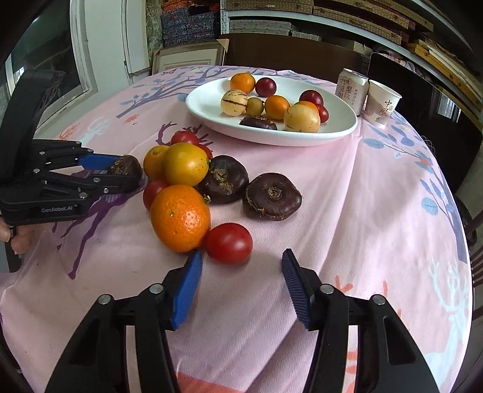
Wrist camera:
Question: Suppose a sound pulse were emitted from the camera. Which would it hit later, the large orange at pixel column 180, row 213 or the paper cup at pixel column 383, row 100?
Answer: the paper cup

Question: In a horizontally mirrored copy of this shot, the large orange at pixel column 180, row 213 sits on which side of the paper cup, right or left?
Answer: right

Question: Would the paper cup get closer to the centre if the camera's view shifted right?
Answer: yes

Question: Seen from the camera, which direction should I sweep my arm to get from the dark fruit at pixel column 270, row 197 over to the large orange at pixel column 180, row 213: right or left?
Answer: left

Question: Does the paper cup fail to be nearer the lens than the large orange at pixel column 180, row 213?
Answer: yes

